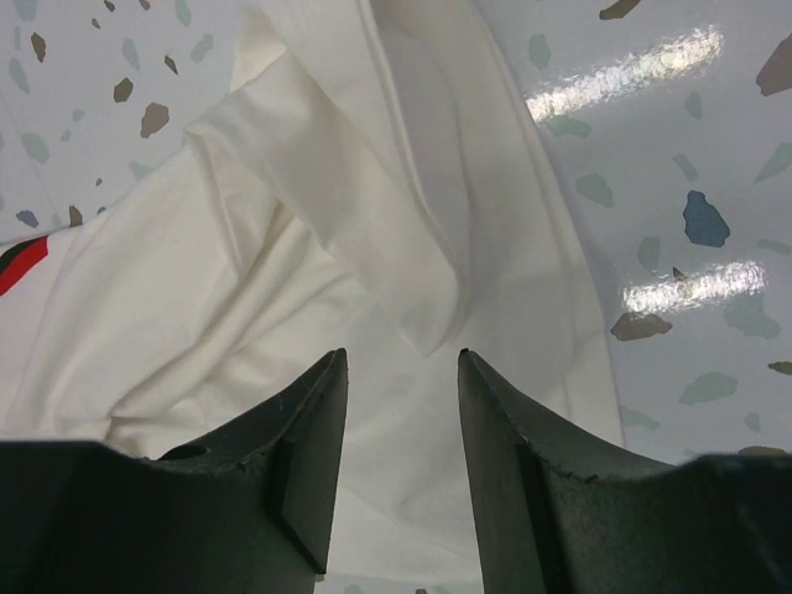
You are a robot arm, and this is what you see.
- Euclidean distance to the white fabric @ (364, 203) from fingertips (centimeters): 6.7
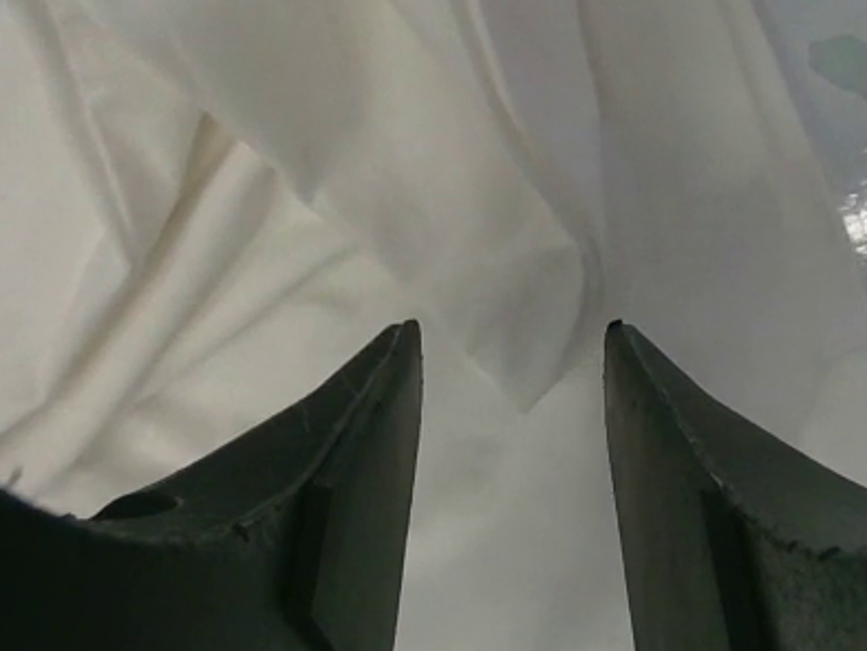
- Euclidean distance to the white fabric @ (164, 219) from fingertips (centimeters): 10.7
